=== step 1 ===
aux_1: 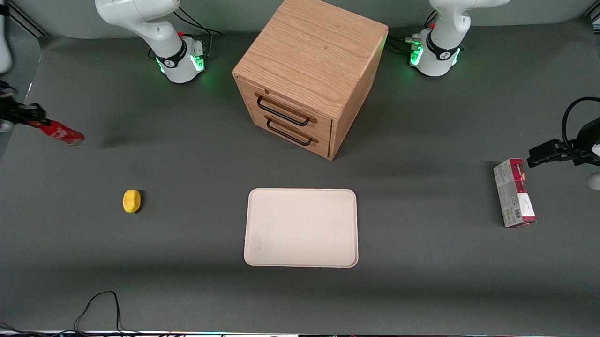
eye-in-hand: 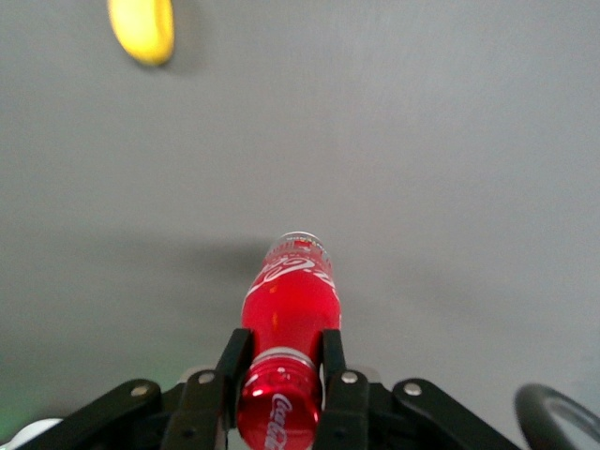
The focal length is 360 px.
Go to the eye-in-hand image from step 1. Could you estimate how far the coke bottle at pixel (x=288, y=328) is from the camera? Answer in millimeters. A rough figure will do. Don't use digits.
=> one hundred thirty-three millimetres
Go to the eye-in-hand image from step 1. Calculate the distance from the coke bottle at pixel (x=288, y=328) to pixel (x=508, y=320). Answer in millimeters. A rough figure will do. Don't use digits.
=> four hundred twenty-eight millimetres
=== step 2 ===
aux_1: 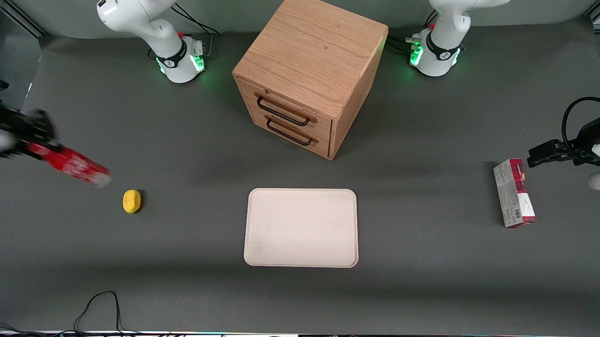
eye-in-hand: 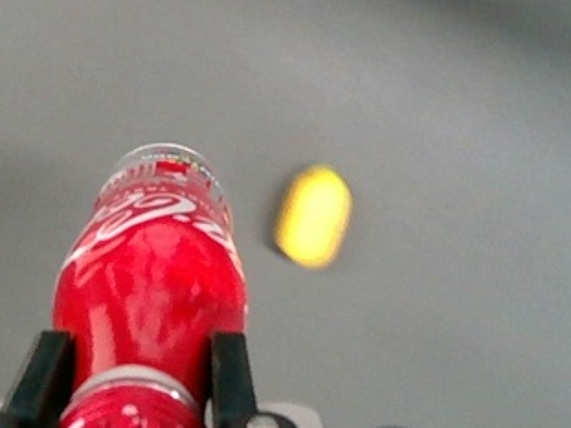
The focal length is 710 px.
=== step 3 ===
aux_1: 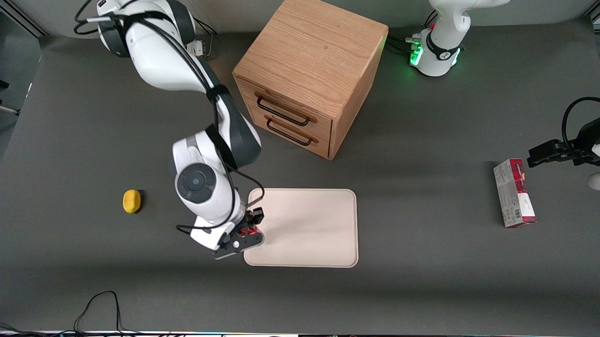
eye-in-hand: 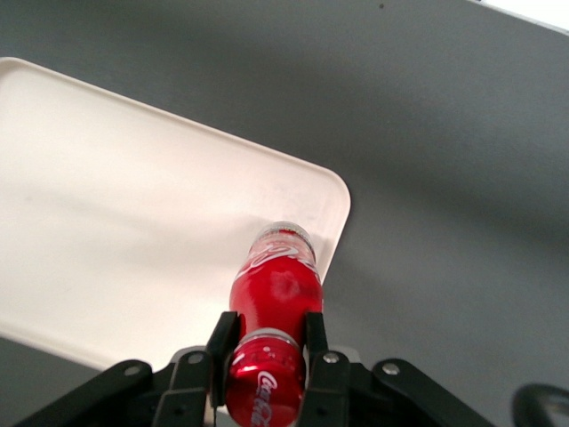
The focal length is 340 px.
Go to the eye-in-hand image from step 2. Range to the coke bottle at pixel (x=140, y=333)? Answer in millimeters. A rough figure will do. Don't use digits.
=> one hundred forty millimetres
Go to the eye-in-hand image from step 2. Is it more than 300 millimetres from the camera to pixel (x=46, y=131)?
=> yep
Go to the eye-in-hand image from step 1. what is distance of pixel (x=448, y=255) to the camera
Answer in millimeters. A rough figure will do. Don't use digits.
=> four hundred thirty-six millimetres
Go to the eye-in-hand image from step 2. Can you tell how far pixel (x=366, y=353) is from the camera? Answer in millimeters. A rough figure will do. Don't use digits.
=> six hundred forty-two millimetres
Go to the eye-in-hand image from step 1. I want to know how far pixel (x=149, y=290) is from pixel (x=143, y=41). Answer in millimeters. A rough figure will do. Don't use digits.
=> two hundred seventy-eight millimetres
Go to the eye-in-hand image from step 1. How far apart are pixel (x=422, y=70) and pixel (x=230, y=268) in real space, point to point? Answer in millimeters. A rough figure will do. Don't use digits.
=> three hundred twelve millimetres
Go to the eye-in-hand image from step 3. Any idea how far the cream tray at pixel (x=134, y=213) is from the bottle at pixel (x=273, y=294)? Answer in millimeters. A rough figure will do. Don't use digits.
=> two hundred thirty-two millimetres
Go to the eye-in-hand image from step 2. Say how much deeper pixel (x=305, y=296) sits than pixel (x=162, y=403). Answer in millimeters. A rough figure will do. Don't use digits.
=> five hundred four millimetres
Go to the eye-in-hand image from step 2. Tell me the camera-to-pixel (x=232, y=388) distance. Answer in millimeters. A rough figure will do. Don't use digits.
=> one hundred twenty-nine millimetres
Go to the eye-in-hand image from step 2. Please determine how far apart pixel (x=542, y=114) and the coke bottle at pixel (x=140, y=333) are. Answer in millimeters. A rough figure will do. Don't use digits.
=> five hundred fifty-four millimetres
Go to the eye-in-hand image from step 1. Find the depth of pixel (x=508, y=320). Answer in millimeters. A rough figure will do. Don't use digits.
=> four hundred fifty-seven millimetres
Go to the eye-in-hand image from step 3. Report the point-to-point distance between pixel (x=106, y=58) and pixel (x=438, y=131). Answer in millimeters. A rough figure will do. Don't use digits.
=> three hundred thirty-two millimetres
